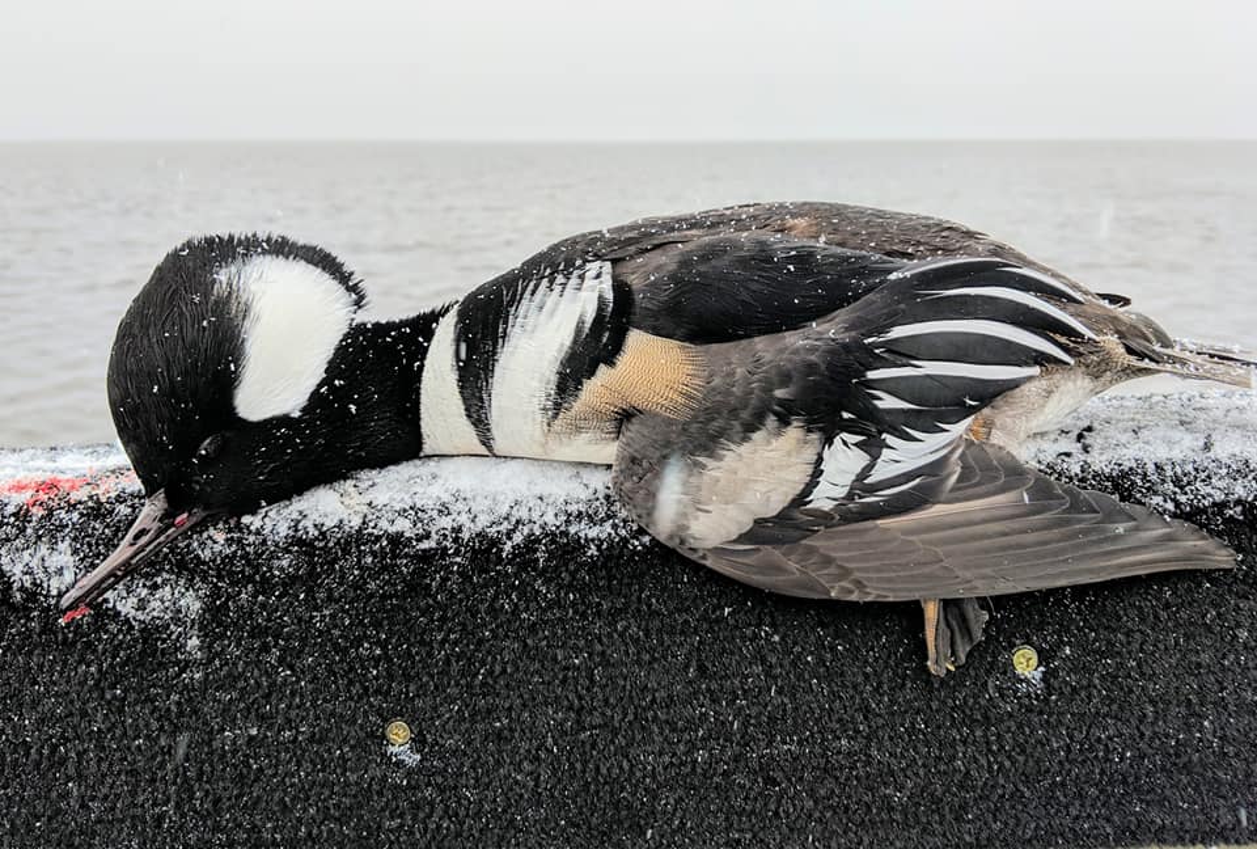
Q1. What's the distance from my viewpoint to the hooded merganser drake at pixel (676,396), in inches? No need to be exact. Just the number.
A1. 14

